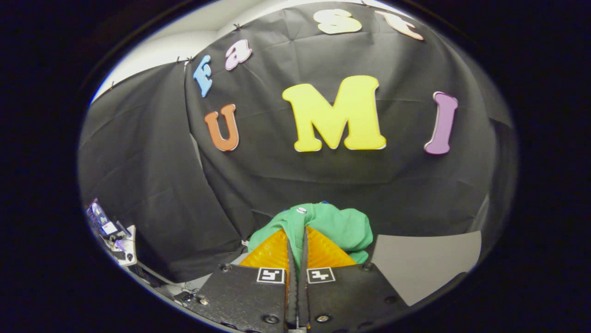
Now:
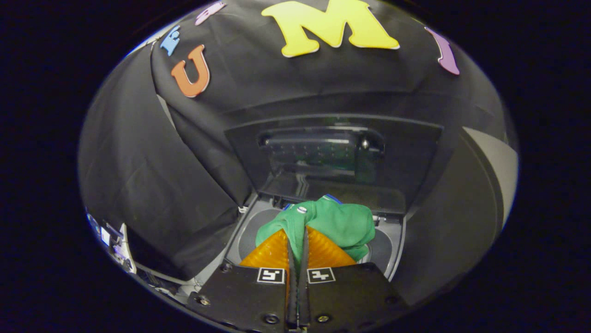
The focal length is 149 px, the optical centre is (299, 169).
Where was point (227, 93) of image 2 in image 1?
[251, 161]
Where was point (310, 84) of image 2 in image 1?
[312, 173]
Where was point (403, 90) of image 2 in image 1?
[382, 182]
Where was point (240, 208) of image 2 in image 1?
[243, 241]
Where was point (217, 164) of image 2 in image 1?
[232, 205]
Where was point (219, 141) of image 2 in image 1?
[237, 191]
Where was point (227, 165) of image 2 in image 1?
[240, 208]
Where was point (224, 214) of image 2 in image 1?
[228, 243]
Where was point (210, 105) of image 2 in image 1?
[235, 162]
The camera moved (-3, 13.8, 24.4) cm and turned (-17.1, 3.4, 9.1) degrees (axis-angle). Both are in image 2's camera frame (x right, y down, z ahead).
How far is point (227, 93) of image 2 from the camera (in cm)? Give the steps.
In image 1: (251, 161)
Lens distortion: too large to triangulate
Depth by eye ≈ 50.7 cm
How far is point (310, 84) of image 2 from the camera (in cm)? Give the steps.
In image 1: (312, 173)
Lens distortion: too large to triangulate
Depth by eye ≈ 41.7 cm
